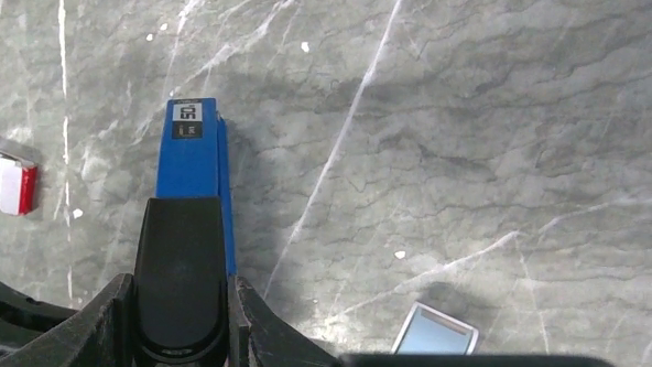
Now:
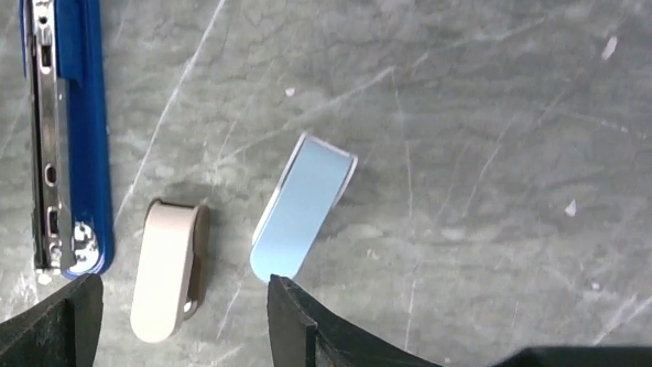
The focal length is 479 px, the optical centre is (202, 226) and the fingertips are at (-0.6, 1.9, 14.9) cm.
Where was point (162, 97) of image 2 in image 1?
[272, 256]
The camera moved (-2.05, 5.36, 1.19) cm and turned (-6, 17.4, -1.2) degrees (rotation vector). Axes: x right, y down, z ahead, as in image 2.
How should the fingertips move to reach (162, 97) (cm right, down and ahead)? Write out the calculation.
In image 1: (272, 256)
Lens distortion: small
With the camera's turn undone = (272, 256) rotated by (6, -17.4, 1.2) degrees = (125, 205)
Parallax in y = 205 - 97 = 108 px
Pixels from centre = 205 - 226 = -21 px
Depth = (focal length × move down - pixels from centre × move ahead) / parallax = (479 × 5.36 - (-21) × 1.19) / 108 = (2567.44 - (-24.99)) / 108 = 2592.43 / 108 = 24.0 cm
Right of the camera = (x - centre x) × depth / focal length = (162 - 202) × 24.0 / 479 = -2.0 cm
Down from the camera = (y - centre y) × depth / focal length = (97 - 226) × 24.0 / 479 = -6.5 cm
Offset = (right, down, depth) - fingertips = (-2.0, -6.5, 24.0) - (-0.6, 1.9, 14.9) = (-1.4, -8.4, 9.1) cm
Between the fingers? no
